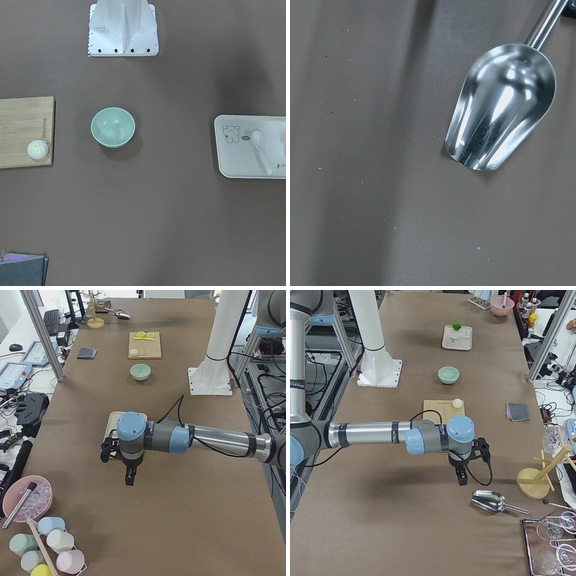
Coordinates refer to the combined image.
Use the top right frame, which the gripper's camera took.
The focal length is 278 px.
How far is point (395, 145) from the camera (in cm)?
34.8
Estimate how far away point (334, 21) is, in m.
0.361
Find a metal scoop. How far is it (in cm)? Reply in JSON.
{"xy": [501, 117], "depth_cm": 31.9}
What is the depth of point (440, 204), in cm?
34.2
